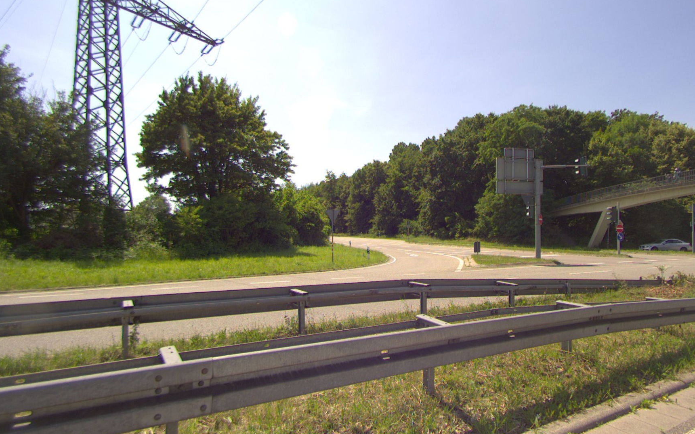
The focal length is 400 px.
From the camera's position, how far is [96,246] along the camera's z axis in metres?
19.5

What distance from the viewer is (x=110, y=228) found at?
825 inches

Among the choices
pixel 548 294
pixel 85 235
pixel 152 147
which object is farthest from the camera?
pixel 152 147

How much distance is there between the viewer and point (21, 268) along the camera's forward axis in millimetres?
13481

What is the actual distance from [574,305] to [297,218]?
97.6 ft

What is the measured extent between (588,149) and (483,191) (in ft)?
48.3

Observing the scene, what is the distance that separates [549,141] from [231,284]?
54534 millimetres

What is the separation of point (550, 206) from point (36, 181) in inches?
2027

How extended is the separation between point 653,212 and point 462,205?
26.0 m

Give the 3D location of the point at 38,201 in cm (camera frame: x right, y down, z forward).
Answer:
(-1679, -80, 2235)

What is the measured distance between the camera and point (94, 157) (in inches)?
859

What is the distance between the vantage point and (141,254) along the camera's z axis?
19.1 metres

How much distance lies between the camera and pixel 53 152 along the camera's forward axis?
64.0 ft

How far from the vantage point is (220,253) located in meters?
21.4

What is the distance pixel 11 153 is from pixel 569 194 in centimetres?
6010

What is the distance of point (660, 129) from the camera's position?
170ft

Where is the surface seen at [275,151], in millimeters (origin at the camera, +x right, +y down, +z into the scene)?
(-5127, -4508, 28676)

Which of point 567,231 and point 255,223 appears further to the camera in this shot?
point 567,231

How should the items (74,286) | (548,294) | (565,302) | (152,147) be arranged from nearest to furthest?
(565,302), (548,294), (74,286), (152,147)

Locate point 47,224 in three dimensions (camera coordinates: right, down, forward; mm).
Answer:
(-15362, 371, 20999)

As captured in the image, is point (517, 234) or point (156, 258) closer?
point (156, 258)

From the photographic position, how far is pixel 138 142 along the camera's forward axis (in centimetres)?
2614

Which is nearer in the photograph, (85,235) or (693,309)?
(693,309)
